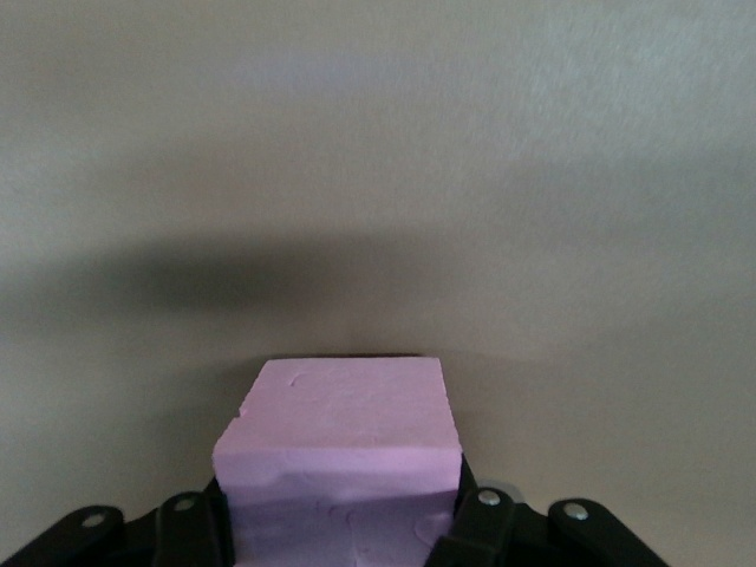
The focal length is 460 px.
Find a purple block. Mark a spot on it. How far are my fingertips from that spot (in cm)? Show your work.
Where the fingertips would meet: at (350, 451), depth ≈ 16.4 cm
Purple block: at (337, 461), depth ≈ 11.1 cm
Forward = object depth - fingertip depth = 11.1 - 16.4 = -5.3 cm
Right of the fingertips ≈ 0.0 cm
Down from the fingertips ≈ -1.7 cm
Straight-line distance = √(forward² + right² + down²) = √((-5.3)² + 0.0² + (-1.7)²) = 5.6 cm
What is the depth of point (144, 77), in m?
0.17
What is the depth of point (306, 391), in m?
0.14
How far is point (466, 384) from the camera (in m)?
0.18
